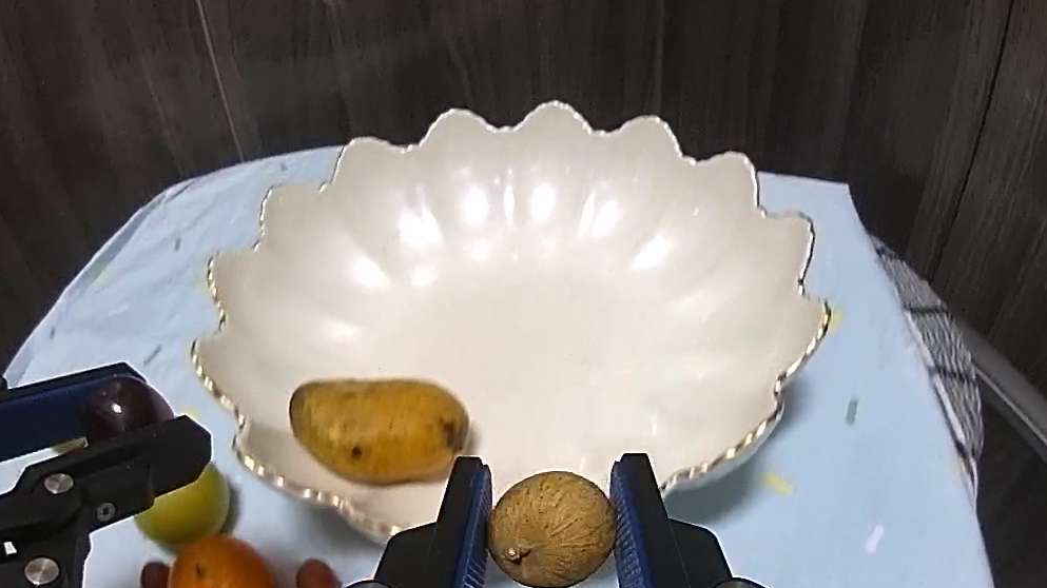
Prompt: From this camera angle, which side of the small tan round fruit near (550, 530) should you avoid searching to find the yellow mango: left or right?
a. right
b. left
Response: a

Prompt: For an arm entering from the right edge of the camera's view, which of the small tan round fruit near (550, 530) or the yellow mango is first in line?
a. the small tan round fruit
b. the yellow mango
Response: a

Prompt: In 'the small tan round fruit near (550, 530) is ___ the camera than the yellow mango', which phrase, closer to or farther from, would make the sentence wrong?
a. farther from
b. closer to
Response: a

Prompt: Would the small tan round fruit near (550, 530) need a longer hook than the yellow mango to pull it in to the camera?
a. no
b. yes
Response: a

